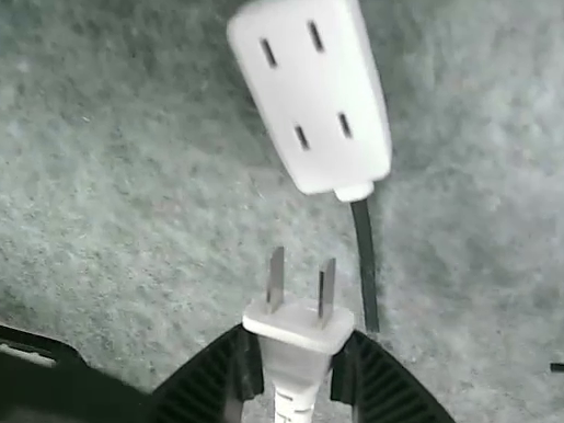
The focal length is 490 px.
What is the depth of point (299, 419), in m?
0.131
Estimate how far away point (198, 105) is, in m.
0.149
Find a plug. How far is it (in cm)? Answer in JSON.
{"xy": [298, 322], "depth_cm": 11.4}
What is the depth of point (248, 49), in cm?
11.7
